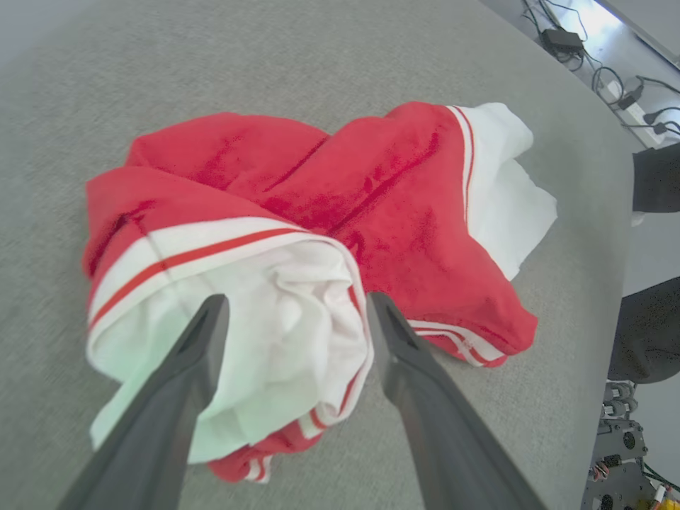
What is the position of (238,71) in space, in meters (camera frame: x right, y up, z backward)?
(-0.082, 0.148, -0.269)

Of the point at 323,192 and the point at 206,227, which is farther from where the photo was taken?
the point at 323,192

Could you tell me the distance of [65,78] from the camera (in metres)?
0.22

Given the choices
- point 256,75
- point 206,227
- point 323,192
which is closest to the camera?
point 206,227

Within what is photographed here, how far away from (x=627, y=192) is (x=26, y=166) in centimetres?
54.7

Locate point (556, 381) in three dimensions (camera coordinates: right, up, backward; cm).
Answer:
(16.3, -9.6, -28.0)

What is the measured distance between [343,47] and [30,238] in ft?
0.96

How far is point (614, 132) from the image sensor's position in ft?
1.41

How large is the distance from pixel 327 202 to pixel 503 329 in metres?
0.12

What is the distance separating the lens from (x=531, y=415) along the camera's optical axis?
26.1cm

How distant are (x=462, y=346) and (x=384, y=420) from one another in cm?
6.6

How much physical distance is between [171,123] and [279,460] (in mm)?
226

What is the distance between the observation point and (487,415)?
0.801 feet

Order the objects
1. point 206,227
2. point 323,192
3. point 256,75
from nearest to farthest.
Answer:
1. point 206,227
2. point 323,192
3. point 256,75

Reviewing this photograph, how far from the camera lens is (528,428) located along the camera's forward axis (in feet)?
0.84

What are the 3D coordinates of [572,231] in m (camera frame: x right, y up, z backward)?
(0.217, 0.022, -0.346)

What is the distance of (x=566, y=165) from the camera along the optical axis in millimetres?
373

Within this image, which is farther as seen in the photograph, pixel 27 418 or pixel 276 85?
pixel 276 85

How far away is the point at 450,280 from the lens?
0.652 ft

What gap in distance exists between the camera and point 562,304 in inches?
12.19

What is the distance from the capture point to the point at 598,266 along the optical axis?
34.8 centimetres

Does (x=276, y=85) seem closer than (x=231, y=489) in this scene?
No

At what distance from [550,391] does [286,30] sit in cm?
36.9
